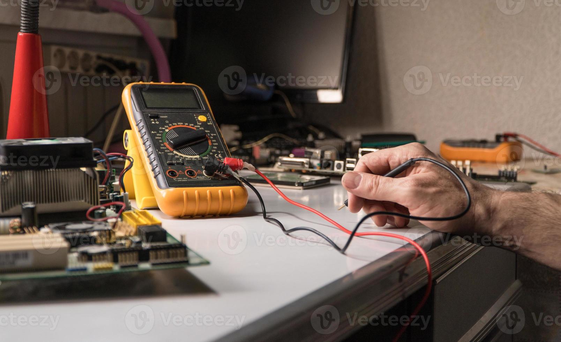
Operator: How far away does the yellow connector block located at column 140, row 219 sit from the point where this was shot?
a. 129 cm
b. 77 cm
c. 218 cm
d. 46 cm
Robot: b
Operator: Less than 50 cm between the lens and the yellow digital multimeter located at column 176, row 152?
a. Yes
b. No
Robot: b
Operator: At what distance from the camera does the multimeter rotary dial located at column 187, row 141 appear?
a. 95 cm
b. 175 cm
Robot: a
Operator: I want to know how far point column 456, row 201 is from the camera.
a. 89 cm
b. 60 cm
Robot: a
